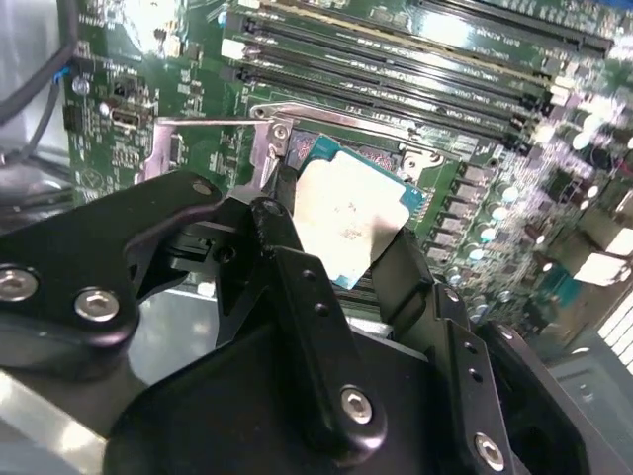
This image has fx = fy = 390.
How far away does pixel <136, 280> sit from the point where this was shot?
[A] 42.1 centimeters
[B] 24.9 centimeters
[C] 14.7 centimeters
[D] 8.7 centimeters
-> D
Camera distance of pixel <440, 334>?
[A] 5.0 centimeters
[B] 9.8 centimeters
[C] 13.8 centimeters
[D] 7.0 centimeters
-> B
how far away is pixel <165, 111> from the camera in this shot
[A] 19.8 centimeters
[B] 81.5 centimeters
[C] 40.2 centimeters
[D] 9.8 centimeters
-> A
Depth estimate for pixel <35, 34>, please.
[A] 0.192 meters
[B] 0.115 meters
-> A
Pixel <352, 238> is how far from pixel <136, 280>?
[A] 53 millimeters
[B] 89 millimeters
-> B
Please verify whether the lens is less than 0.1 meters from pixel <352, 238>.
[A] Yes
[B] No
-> B
